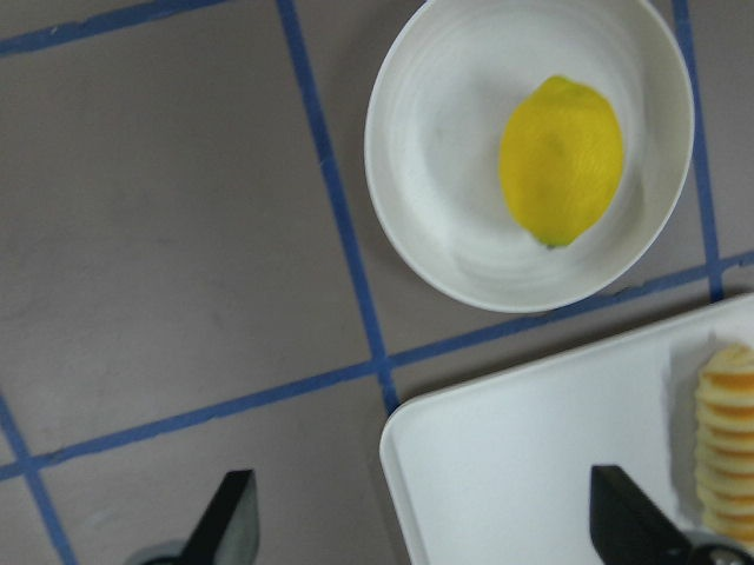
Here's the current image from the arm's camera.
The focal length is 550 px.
Question: How far sideways, vertically and forward or back is the bowl @ (464, 61) from the tool tip? Roughly is fine.
Answer: 4 centimetres right, 17 centimetres up, 18 centimetres forward

Question: How far sideways, vertically and forward or back is the lemon @ (561, 146) from the tool tip? Roughly is fine.
Answer: 8 centimetres right, 11 centimetres up, 14 centimetres forward

